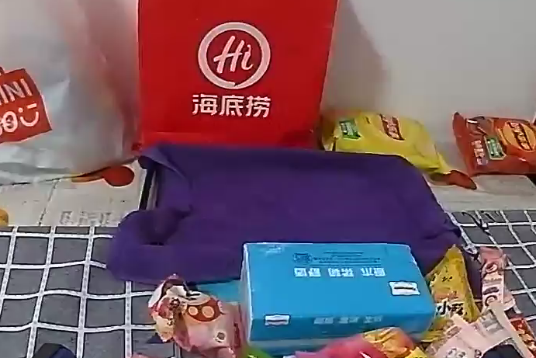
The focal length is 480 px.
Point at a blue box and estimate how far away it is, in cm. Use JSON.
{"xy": [330, 293], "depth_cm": 37.4}
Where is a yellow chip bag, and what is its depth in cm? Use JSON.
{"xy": [384, 137], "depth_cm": 66.3}
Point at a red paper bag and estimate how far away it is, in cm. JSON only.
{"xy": [238, 46], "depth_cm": 53.2}
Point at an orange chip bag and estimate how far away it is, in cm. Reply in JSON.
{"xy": [506, 144], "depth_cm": 71.0}
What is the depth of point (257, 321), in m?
0.35
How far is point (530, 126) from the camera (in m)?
0.74
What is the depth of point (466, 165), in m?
0.70
